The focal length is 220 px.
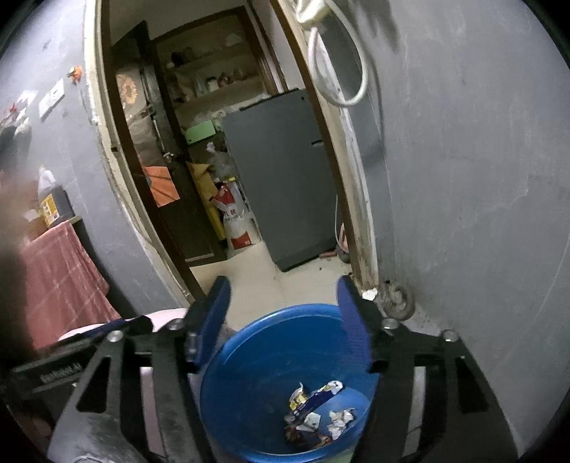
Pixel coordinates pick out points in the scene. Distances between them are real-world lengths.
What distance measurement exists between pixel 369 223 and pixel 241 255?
40.94 inches

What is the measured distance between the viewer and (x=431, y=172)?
44.0cm

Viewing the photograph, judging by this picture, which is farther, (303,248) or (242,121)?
(303,248)

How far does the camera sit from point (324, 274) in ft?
3.478

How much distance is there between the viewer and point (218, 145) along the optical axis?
4.801 ft

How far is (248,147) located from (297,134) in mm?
234

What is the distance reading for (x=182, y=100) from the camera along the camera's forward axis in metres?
1.511

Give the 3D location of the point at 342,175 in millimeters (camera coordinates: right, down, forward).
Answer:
(204, -168, 689)

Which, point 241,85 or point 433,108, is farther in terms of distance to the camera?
point 241,85

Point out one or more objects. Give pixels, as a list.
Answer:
- red cloth (61, 278)

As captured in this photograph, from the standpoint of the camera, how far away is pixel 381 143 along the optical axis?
613 millimetres

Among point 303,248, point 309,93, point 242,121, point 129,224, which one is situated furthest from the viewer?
point 303,248

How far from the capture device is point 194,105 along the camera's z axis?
1.567 metres

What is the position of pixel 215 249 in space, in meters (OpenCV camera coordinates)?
(-0.475, 0.171, 1.533)

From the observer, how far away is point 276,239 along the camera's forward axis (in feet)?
3.621

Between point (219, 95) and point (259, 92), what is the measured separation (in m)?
0.353

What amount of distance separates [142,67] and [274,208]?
4.607ft

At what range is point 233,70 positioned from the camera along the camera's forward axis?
1516 mm
